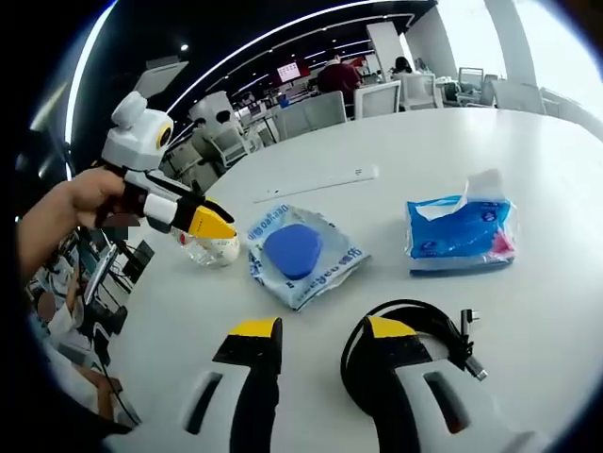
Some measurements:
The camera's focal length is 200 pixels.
Say which is nearer to the lens: the wipes pack at (460, 234) or the spot at pixel (368, 174). Answer in a sentence. Answer: The wipes pack at (460, 234) is nearer the lens.
quick q: the spot at pixel (241, 255) under 24 centimeters from the cam? Answer: No.
Quick one: depth of the spot at pixel (394, 206) in centimeters? A rough figure will do. Tell me briefly. Answer: Roughly 30 centimeters.
Let me know the depth of the spot at pixel (192, 97). Use centimeters. A rough figure will do. Answer in a sentence. Answer: It's 365 centimeters away.
I want the one farther from the camera, the spot at pixel (464, 96) or the spot at pixel (334, 290). Answer in a sentence. Answer: The spot at pixel (464, 96) is further.
